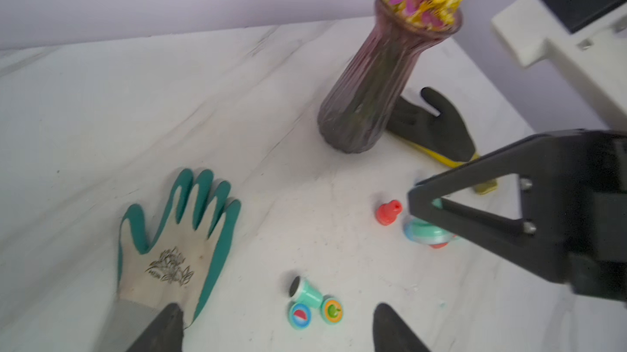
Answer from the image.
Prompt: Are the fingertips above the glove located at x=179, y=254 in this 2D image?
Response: no

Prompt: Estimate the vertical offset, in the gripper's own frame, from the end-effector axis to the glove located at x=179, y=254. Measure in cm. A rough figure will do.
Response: 16 centimeters down

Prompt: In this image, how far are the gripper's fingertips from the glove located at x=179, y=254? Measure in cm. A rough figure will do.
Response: 27 centimeters

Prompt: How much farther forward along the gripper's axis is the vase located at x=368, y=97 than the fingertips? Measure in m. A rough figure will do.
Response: 0.31 meters

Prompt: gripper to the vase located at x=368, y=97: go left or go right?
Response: right

